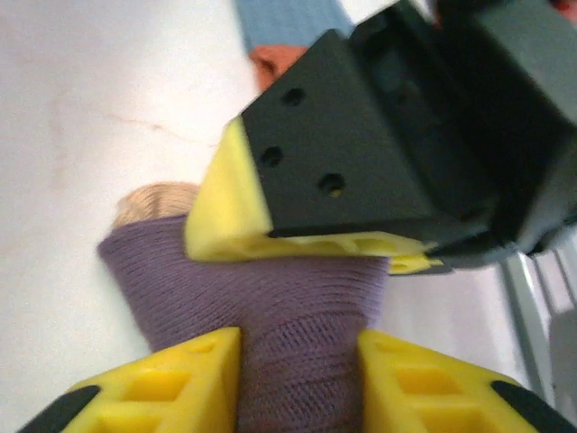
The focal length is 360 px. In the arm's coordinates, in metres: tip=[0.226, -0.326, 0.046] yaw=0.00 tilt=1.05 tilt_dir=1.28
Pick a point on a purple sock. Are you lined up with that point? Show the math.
Purple sock: pixel (299, 308)
Spot straight below the gripper: (294, 348)
Offset right in the picture ≈ -0.003 m
Offset up in the picture ≈ 0.007 m
Picture right, in the arm's axes = (cos(yaw), sin(yaw)) = (cos(0.00), sin(0.00)) = (1.000, 0.000)
Picture up, in the arm's axes = (-sin(yaw), cos(yaw)) = (0.000, 1.000)
Move = offset right × picture right + offset up × picture up = -0.003 × (1.000, 0.000) + 0.007 × (0.000, 1.000) = (-0.003, 0.007) m
New position = tip + move = (0.226, -0.326) + (-0.003, 0.007) = (0.223, -0.319) m
Distance to move = √((-0.003)² + 0.007²) = 0.008 m
Lined up (within 0.02 m)? 0.008 < 0.02, so yes
